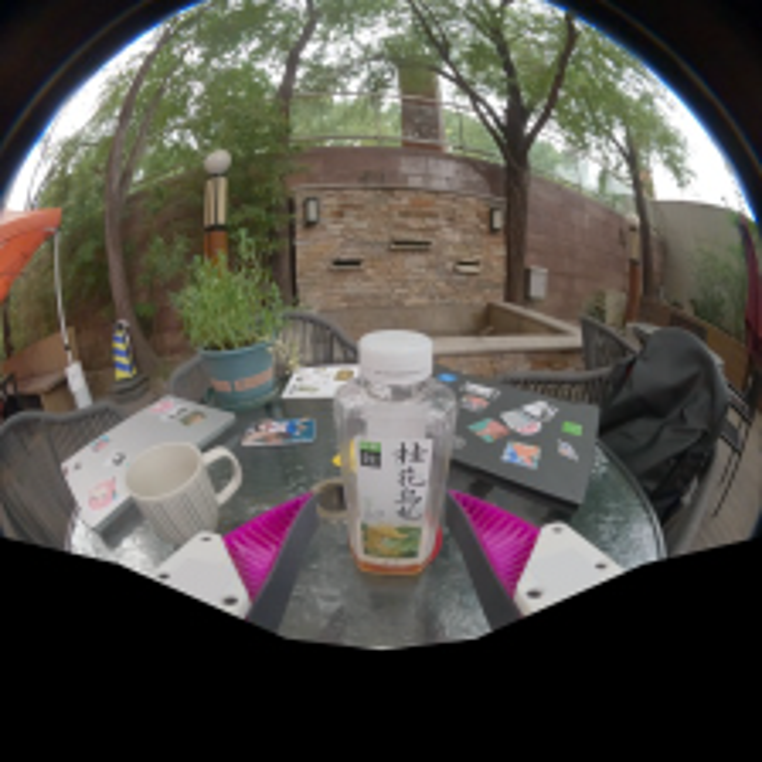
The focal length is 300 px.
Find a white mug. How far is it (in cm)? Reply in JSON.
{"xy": [161, 477], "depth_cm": 23.1}
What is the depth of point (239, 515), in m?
0.264
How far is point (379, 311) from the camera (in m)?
3.357
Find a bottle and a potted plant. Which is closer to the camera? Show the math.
Bottle: at (396, 423), depth ≈ 14.6 cm
Potted plant: at (233, 314), depth ≈ 43.1 cm
Compare the depths: 14.6 < 43.1
Closer to the camera: bottle
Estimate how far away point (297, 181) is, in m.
2.696
